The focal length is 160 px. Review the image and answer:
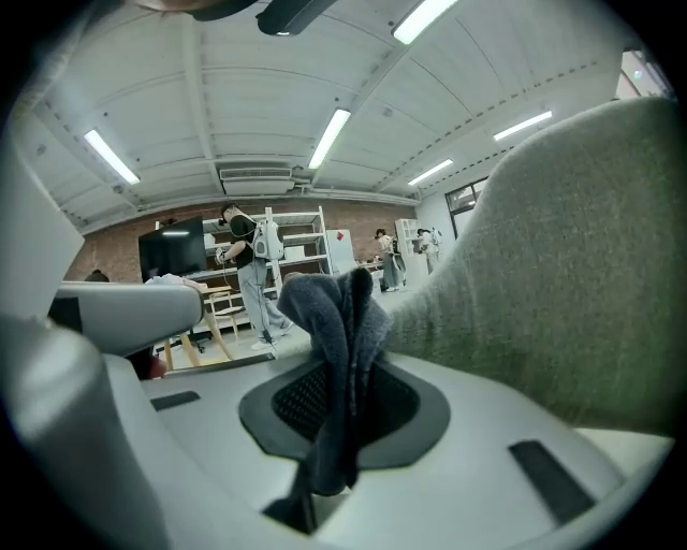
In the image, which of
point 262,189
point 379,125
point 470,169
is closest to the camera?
point 379,125

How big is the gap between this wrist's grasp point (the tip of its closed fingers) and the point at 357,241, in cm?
419.7

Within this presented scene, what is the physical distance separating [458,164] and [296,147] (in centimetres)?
403.1

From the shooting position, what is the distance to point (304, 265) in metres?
3.446

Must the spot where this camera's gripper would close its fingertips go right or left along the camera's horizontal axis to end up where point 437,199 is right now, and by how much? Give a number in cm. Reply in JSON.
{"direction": "right", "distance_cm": 287.7}

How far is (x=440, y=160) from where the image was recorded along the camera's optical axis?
3217 mm

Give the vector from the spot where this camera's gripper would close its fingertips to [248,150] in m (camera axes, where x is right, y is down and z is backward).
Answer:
(-1.668, -2.017, -1.990)

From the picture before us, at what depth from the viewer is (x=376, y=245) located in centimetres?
450.1

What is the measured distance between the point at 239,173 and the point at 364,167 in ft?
8.520

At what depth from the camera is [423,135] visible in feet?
7.874

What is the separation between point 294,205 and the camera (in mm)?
3483

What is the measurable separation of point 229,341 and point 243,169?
2.745 metres

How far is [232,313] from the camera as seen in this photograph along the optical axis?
5.760 ft

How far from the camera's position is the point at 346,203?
4.132 metres

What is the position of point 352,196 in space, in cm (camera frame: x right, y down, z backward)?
(9.9, -184.1, -391.8)

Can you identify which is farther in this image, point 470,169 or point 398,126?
point 470,169

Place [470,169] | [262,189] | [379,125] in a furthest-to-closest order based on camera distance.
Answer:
1. [470,169]
2. [262,189]
3. [379,125]

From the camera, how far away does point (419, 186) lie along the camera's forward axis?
14.967ft

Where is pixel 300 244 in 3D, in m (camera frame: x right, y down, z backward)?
(-1.069, -0.528, -3.451)

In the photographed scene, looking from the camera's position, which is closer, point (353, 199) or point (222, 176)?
point (222, 176)

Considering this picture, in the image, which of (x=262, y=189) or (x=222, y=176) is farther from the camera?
(x=262, y=189)

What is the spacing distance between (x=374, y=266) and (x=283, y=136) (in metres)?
3.187

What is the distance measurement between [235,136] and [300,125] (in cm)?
99.6

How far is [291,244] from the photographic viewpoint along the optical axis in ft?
10.563

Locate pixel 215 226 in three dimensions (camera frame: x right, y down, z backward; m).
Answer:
(-2.341, -0.741, -2.321)

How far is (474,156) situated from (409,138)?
2092 mm
